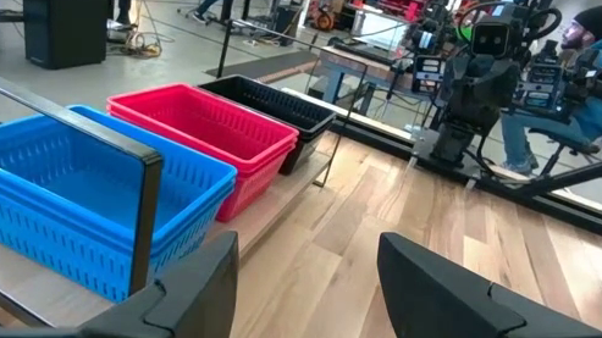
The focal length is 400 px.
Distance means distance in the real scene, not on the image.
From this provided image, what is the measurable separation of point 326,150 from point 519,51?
32.1 centimetres

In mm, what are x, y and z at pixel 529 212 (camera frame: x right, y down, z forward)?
(393, 76, 697)

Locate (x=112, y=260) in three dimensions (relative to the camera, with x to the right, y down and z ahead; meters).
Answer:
(-0.107, 0.052, 0.217)

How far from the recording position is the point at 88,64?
3552mm

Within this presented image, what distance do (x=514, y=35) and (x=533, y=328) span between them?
0.623 metres

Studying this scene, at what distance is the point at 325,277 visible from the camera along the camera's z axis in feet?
1.330

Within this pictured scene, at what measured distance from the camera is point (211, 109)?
0.413m

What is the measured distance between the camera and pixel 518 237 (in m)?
0.603

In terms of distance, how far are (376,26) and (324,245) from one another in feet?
6.211

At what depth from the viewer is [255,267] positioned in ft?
1.280

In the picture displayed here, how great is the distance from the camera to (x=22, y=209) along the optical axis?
227mm

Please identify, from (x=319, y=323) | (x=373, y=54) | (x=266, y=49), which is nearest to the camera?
(x=319, y=323)

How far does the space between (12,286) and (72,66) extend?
3825 mm

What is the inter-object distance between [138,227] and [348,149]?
0.596 meters

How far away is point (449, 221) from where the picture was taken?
59.0 cm

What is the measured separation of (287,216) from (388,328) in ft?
0.594

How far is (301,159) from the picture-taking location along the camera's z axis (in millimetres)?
474

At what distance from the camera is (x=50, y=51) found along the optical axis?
322.9 cm

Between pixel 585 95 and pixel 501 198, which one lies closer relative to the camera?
pixel 585 95

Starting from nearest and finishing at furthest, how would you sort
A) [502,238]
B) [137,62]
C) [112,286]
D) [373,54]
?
[112,286]
[502,238]
[373,54]
[137,62]

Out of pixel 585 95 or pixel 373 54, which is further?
pixel 373 54

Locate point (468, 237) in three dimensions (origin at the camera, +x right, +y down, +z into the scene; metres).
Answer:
(0.234, 0.096, 0.562)

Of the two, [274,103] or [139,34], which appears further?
[139,34]
